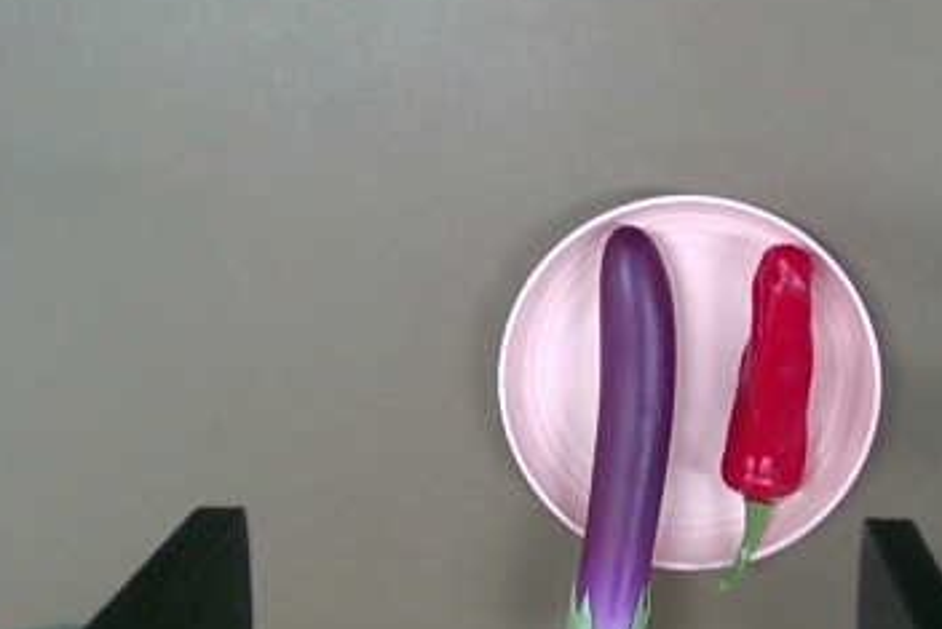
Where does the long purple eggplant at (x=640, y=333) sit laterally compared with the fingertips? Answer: Right: 1.9 cm.
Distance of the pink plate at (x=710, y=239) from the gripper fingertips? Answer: About 39.3 cm.
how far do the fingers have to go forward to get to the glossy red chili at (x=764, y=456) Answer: About 34.5 cm.
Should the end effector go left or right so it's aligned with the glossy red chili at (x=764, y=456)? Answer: Right.
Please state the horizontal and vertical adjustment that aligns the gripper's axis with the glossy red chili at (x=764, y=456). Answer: Right: 8.1 cm / down: 10.4 cm.
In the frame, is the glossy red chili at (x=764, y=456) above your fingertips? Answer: Yes.
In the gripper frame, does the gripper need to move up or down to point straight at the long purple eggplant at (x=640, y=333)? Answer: Down.
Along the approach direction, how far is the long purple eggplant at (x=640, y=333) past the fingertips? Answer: About 35.0 cm.
